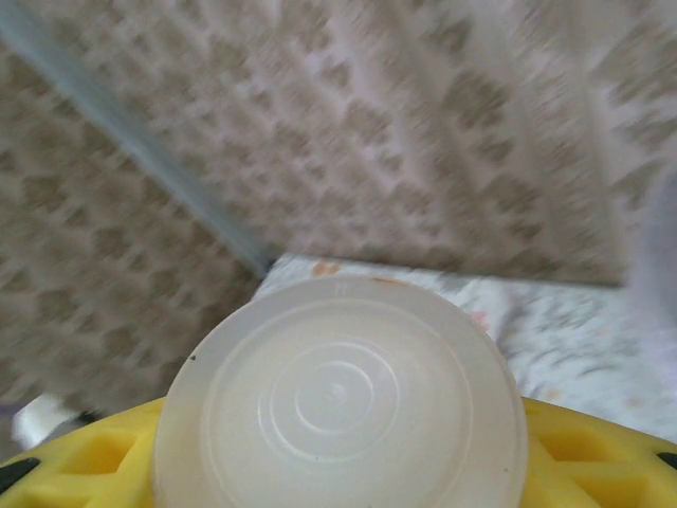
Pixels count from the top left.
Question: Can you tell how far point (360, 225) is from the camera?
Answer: 71 cm.

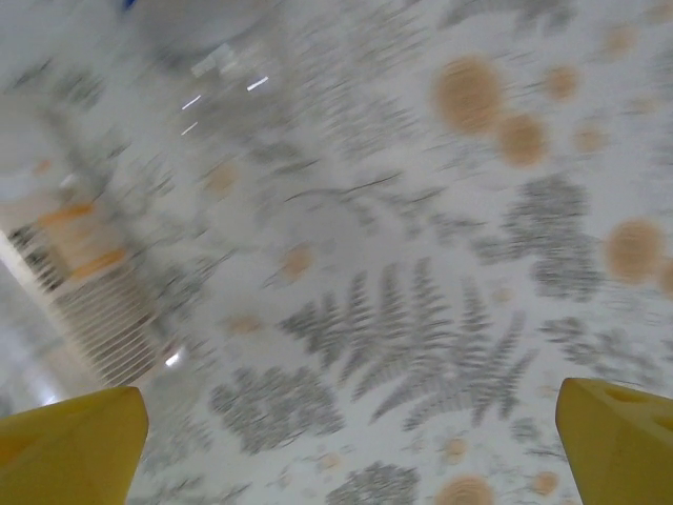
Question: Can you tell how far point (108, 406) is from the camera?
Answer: 8 cm.

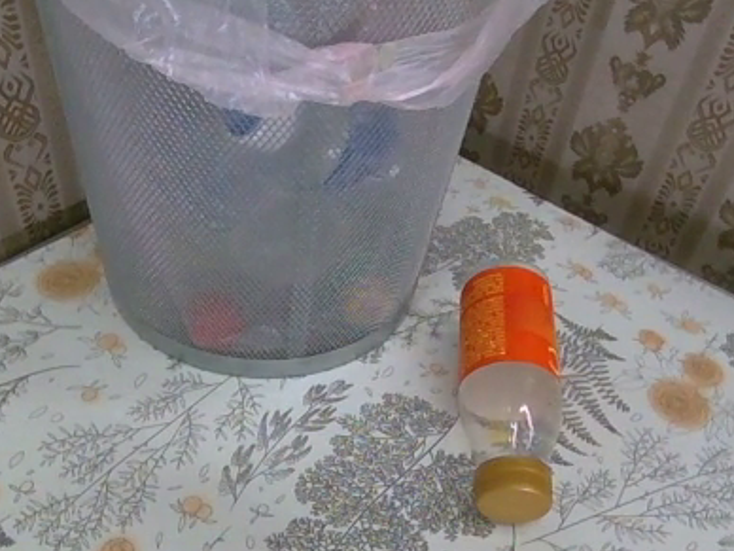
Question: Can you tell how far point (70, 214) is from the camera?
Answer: 56 cm.

